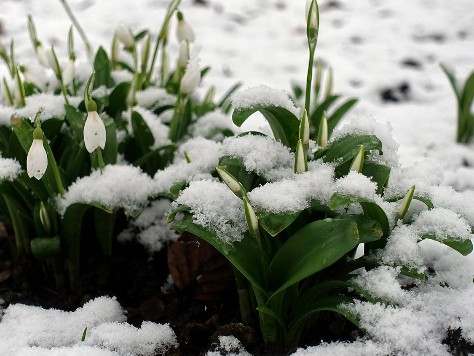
Range to the green leaf at (x=230, y=252)?
21.2 centimetres
How far is the white flower bell at (x=37, y=155) from me, looking through this camera?
22.4 centimetres
The spot at (x=330, y=150) — depth?
24.4 centimetres
Compute the depth of the spot at (x=178, y=308) in camera coordinates.
27.9 centimetres
how far away is the spot at (x=46, y=204) from the camera in this shot
27.9 centimetres
Length of the straight line joining the spot at (x=178, y=308) and the green leaf at (x=230, y=252)?
8.1 centimetres
What is the direct line distance between the spot at (x=100, y=179) and the white flower bell at (x=37, y=155)?
5.1 centimetres
distance from camera to the spot at (x=100, y=179)?
26.9 centimetres
